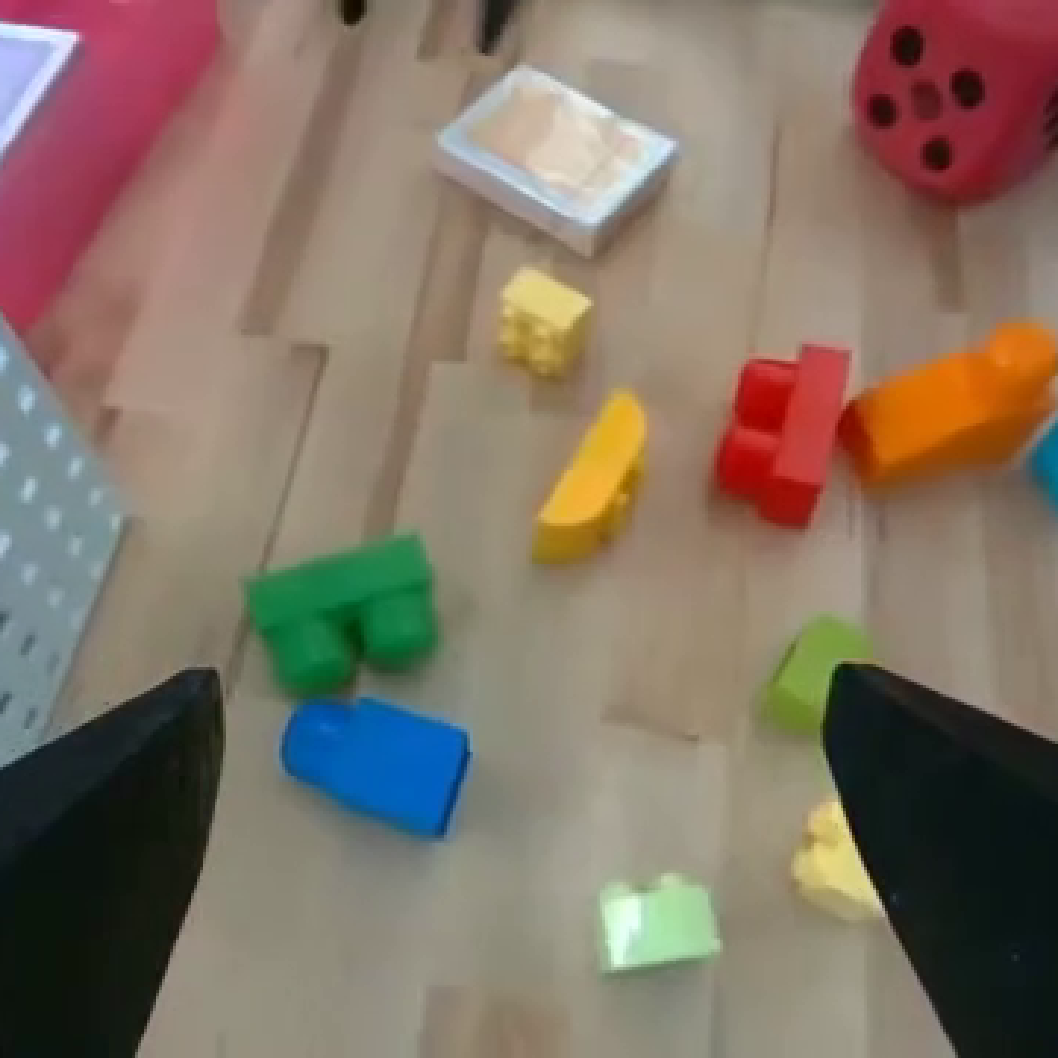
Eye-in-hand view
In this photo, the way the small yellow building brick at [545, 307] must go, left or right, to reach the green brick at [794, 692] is right.
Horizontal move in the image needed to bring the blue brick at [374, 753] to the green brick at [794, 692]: right.
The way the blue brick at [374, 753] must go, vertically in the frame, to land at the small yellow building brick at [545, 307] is up.
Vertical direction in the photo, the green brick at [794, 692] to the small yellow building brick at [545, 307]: up.
